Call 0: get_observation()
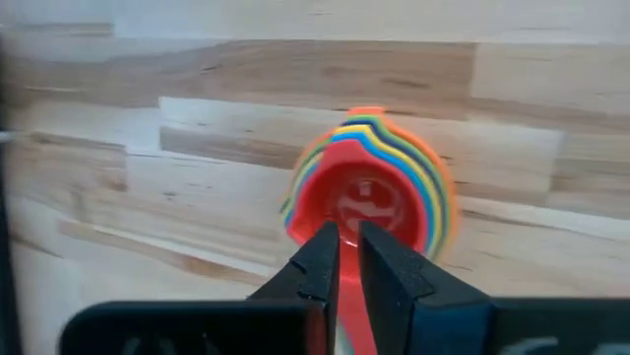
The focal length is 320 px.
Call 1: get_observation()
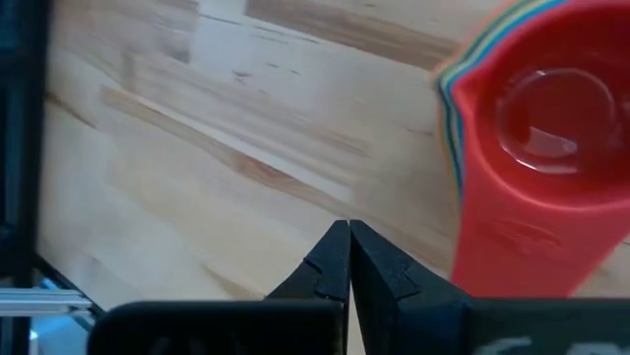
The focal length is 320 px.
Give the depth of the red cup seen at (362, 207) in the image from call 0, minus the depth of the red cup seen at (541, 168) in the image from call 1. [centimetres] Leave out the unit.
3.2
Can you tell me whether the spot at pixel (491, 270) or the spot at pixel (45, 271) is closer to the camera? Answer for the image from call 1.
spot at pixel (491, 270)
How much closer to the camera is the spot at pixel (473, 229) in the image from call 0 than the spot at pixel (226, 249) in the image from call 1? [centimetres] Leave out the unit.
5.4
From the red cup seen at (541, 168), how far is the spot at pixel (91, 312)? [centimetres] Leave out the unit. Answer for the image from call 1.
43.3
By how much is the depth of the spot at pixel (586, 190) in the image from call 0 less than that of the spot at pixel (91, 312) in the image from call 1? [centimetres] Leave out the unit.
17.4
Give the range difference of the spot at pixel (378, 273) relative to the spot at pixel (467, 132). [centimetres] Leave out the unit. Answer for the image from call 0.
-10.7
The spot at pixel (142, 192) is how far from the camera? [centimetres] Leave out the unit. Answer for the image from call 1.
28.3
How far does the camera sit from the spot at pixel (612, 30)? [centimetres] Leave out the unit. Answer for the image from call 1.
9.5
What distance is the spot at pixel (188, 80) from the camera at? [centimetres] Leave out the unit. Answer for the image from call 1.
24.2
